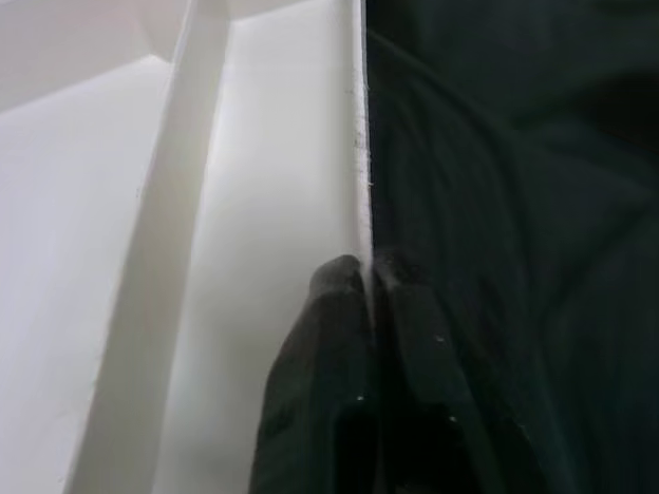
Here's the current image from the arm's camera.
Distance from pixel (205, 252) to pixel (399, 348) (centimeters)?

~10.7 cm

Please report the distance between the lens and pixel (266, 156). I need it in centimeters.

~17.1 cm

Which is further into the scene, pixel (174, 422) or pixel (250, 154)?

pixel (250, 154)

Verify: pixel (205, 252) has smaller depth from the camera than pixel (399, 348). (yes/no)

no

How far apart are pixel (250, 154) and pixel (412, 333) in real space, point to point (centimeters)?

~12.7 cm

